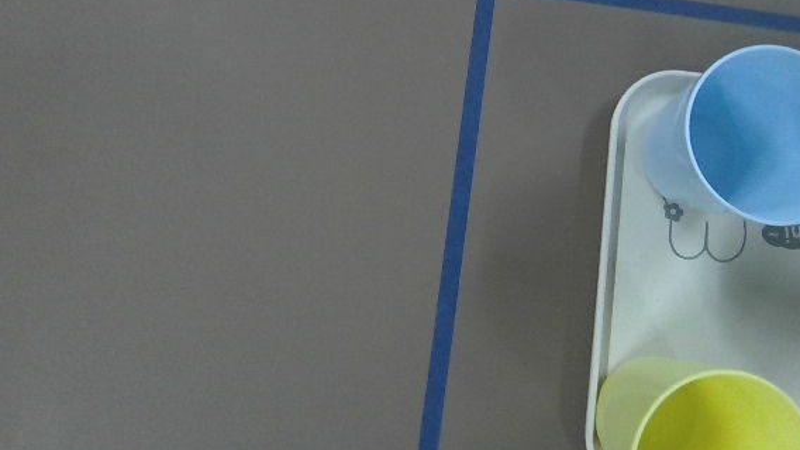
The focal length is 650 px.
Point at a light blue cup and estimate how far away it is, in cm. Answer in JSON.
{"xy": [762, 143], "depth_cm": 32.5}
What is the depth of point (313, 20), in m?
0.325
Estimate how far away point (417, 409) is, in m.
0.308
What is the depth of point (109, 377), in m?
0.299
